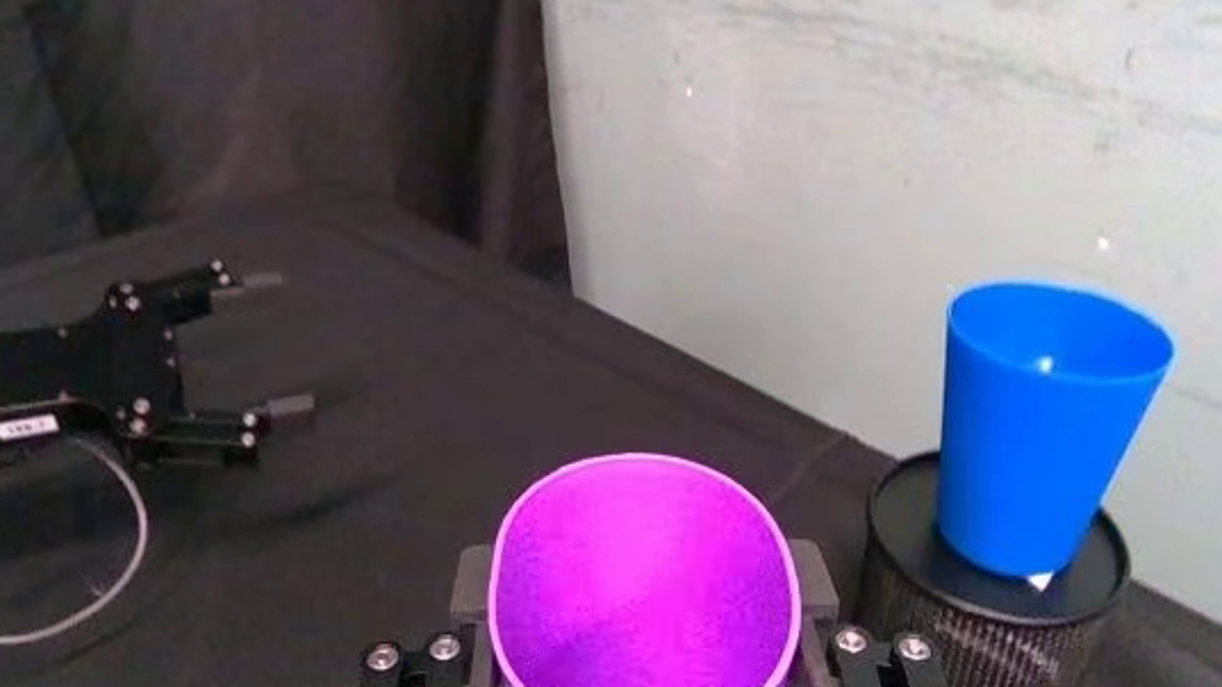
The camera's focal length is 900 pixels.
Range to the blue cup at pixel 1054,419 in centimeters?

25.5 centimetres.

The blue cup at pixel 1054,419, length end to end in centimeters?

9.5 centimetres.

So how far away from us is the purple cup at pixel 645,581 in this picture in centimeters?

17.0 centimetres.

